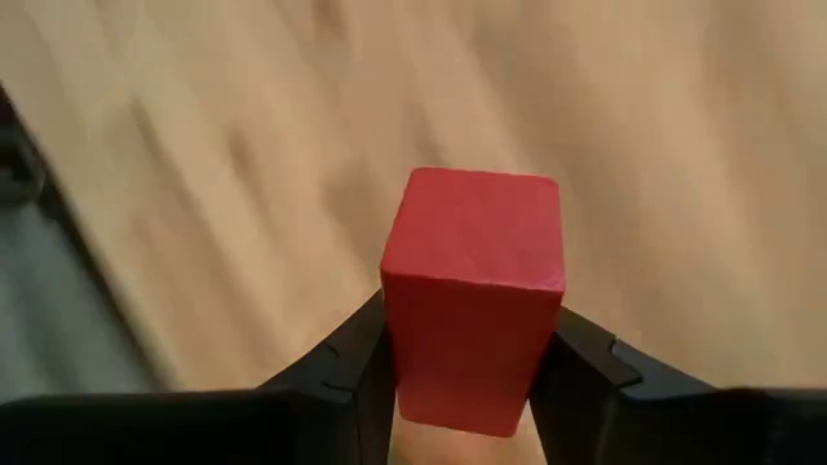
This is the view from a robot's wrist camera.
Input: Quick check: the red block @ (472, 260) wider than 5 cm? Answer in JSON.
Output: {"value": false}
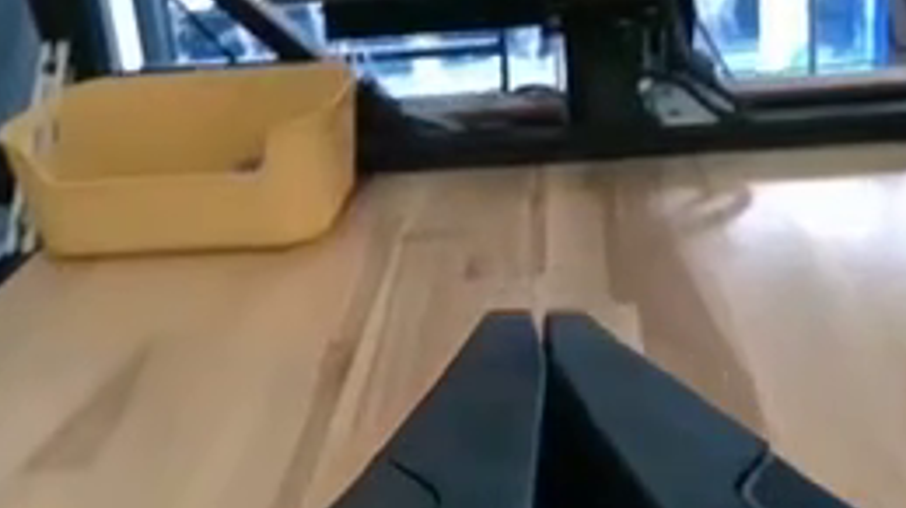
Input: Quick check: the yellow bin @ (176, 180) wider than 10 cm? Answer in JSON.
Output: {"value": true}
